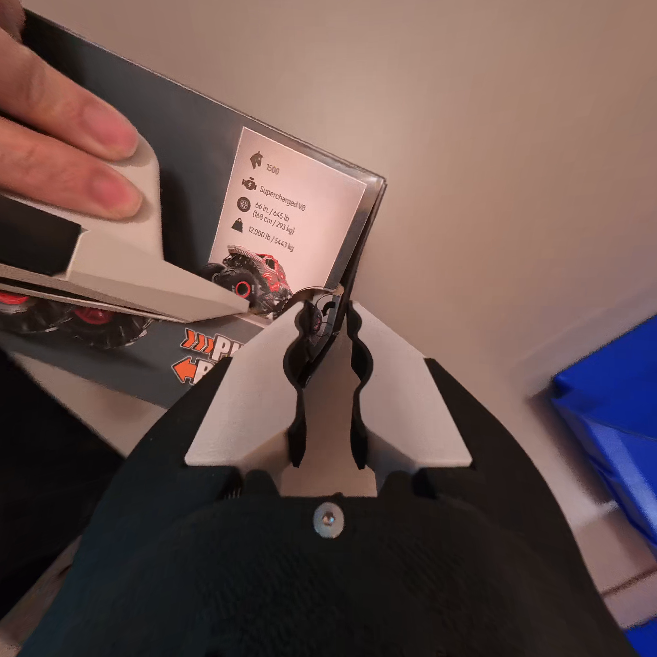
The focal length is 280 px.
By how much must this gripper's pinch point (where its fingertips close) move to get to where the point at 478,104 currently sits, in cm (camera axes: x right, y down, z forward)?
(9.8, -13.2, 2.7)

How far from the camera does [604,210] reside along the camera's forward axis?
0.19 m

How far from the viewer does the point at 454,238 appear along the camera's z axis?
0.20 meters

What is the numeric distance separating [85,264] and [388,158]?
186 mm

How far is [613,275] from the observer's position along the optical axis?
204 millimetres

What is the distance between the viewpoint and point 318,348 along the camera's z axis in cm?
13.5

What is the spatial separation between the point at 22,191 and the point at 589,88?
0.955ft

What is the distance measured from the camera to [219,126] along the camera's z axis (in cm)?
10.8

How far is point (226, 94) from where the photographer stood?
18.3 cm

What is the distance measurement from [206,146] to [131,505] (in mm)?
122

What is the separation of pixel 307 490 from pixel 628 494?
0.24 meters

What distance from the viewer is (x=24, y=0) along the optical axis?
6.81 inches

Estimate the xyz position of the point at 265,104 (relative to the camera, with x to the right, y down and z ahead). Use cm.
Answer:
(-4.2, -14.9, 18.4)

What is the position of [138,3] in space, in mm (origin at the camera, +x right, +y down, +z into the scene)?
(-119, -203, 172)

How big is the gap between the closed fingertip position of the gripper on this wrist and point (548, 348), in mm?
190

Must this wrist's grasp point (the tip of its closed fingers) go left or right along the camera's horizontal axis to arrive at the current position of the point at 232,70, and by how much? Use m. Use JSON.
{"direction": "left", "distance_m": 0.062}

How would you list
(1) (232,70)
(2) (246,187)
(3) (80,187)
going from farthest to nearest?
(1) (232,70) > (2) (246,187) > (3) (80,187)

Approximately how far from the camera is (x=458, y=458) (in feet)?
0.21

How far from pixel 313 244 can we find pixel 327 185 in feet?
0.08

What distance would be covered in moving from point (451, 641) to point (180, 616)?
0.125 feet

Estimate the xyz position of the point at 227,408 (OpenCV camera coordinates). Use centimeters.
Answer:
(-2.8, 2.2, 7.5)

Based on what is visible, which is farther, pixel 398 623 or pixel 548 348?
pixel 548 348

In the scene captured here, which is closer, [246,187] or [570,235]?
[246,187]

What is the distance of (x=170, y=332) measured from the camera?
13.3cm

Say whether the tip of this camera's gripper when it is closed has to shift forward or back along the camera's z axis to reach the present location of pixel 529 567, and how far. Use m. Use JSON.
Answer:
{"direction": "back", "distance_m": 0.108}

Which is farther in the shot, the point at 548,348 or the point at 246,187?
the point at 548,348

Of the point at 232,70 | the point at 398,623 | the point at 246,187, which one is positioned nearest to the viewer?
the point at 398,623
